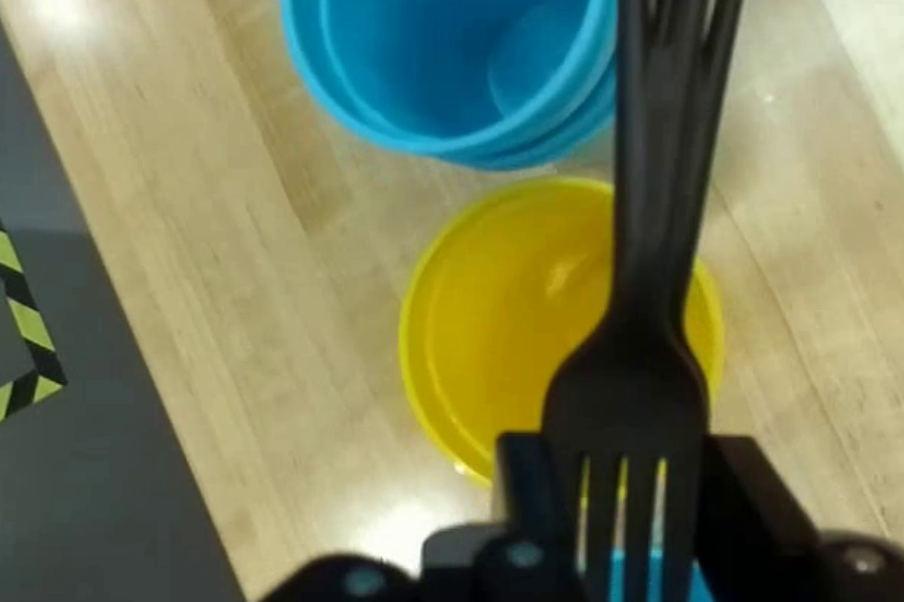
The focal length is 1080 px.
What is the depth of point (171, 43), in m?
0.46
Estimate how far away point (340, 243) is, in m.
0.44
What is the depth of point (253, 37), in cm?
44.3
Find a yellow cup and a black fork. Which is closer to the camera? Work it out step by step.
Yellow cup: at (490, 317), depth ≈ 30.6 cm
Black fork: at (631, 394), depth ≈ 16.9 cm
Depths: 16.9 < 30.6
Closer: black fork
